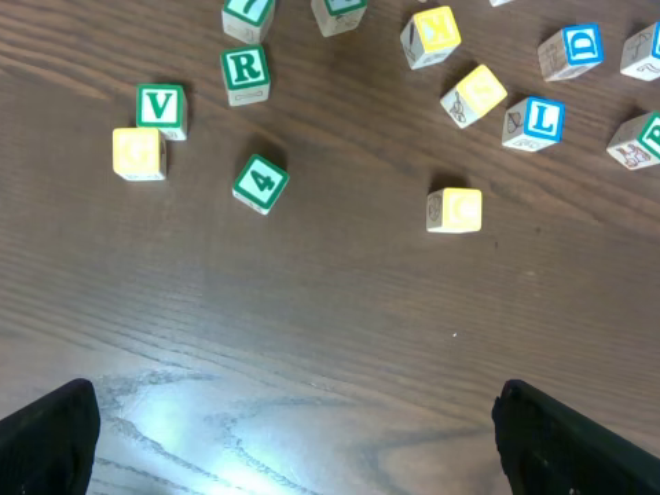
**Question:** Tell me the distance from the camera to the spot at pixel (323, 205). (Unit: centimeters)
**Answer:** 34.3 cm

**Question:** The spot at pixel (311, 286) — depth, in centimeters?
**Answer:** 33.9 cm

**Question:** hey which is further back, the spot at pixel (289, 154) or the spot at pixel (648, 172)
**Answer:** the spot at pixel (648, 172)

